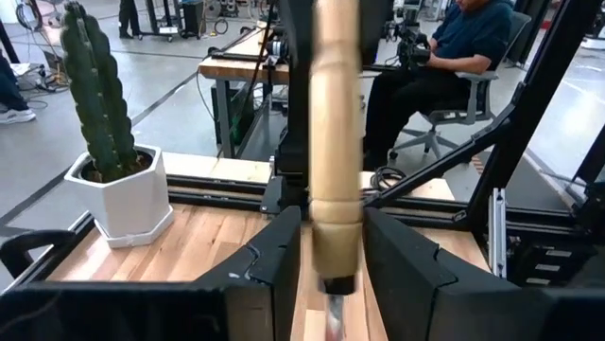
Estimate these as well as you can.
**Q: how far are the fingertips from the stiff wooden tool handle in m? Number only.**
0.033

